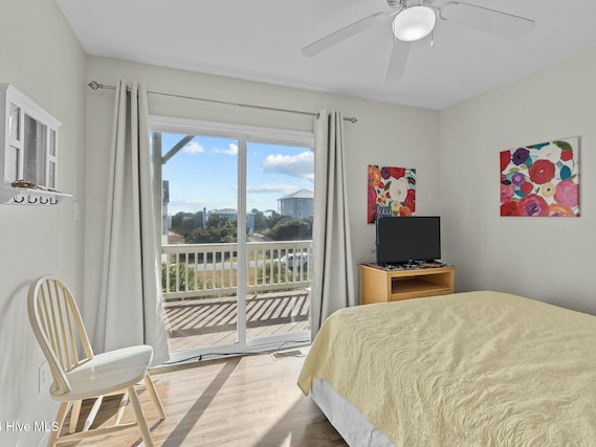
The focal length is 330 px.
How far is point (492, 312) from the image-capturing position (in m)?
2.17

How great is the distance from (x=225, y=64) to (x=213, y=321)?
7.65 feet

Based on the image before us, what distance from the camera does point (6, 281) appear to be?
56.1 inches

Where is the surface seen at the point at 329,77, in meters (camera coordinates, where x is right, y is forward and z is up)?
(0.29, 2.98, 1.33)

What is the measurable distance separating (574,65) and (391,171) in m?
1.69

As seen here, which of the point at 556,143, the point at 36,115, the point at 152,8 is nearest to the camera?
the point at 36,115

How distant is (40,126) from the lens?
1714 mm

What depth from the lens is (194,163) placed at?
9.82ft

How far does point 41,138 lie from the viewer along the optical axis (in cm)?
173

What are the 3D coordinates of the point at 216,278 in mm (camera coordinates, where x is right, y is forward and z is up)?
(-783, 3124, -532)

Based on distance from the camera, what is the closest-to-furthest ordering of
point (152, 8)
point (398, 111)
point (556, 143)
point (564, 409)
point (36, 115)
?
point (564, 409) < point (36, 115) < point (152, 8) < point (556, 143) < point (398, 111)

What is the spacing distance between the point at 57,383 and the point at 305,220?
7.84 ft

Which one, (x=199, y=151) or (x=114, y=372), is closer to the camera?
(x=114, y=372)

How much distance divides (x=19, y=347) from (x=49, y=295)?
0.27 metres

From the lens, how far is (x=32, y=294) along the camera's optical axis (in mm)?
1506

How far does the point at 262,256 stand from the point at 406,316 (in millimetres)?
1635

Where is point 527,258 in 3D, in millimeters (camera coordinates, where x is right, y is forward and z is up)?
(2052, 2911, -309)

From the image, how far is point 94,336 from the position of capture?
254 cm

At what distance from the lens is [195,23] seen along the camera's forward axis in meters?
2.17

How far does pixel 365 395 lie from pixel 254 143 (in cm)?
240

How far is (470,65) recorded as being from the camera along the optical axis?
273 cm

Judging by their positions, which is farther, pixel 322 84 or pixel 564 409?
pixel 322 84

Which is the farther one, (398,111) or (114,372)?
(398,111)
